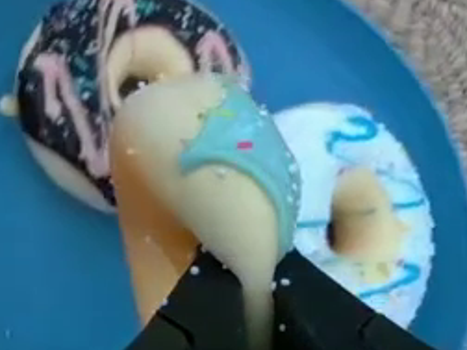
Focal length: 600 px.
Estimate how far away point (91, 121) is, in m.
0.18
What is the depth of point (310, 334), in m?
0.07
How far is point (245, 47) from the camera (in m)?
0.24
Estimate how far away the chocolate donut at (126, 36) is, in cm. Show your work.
Real size ≈ 7.5 cm
Edge pixels: (33, 153), (194, 4)
Apparent size = √((194 − 33)² + (153 − 4)²) = 219 px
Depth = focal length × real size / apparent size = 600 × 7.5 / 219 = 20.5 cm
